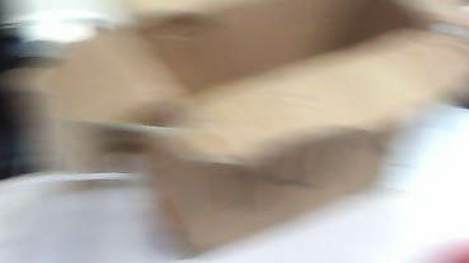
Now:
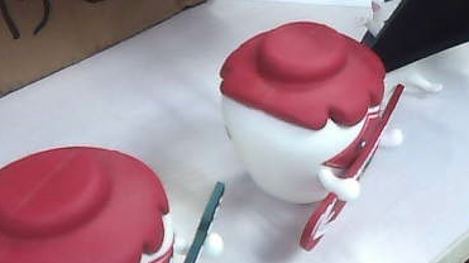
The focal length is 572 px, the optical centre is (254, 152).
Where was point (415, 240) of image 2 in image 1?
out of view
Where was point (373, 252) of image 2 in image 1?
out of view
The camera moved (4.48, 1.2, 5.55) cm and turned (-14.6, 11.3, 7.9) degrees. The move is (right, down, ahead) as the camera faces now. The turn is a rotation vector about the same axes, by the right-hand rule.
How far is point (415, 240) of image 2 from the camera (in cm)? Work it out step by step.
In image 1: out of view, so can't triangulate
Estimated depth ≈ 24.1 cm
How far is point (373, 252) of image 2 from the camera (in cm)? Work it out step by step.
In image 1: out of view, so can't triangulate
Estimated depth ≈ 23.8 cm
